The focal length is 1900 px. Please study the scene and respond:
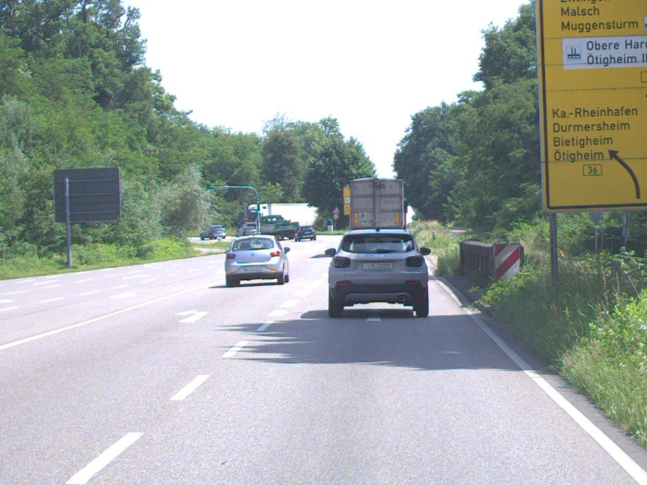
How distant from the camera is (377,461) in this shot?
12.8 m

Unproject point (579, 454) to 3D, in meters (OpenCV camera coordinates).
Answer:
(1.78, 1.47, 13.15)

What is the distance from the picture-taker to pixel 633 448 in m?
13.7

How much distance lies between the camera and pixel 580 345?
20437mm

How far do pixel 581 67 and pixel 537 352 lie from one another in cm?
740

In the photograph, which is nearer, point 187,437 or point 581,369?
point 187,437

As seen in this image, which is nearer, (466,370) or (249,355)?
(466,370)

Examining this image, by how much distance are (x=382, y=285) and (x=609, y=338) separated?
13714 mm

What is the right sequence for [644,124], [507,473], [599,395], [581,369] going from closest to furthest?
[507,473], [599,395], [581,369], [644,124]

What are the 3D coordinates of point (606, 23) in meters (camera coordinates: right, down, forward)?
(4.44, -3.40, 29.58)

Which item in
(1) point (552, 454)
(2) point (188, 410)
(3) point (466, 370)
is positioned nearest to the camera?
(1) point (552, 454)

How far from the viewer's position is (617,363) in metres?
18.0

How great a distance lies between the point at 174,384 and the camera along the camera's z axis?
18.9 metres

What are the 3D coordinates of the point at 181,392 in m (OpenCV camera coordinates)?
(-1.36, 1.43, 18.22)

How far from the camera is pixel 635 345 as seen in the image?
18672 mm

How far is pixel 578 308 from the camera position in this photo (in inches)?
984

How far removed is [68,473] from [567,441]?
3.91 m

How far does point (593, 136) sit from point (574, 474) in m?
17.9

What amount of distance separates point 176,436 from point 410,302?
18.1 meters

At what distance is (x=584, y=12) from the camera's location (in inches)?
1165

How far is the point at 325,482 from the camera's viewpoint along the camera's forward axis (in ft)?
38.4

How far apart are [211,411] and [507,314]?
16461 millimetres

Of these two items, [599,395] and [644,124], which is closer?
[599,395]
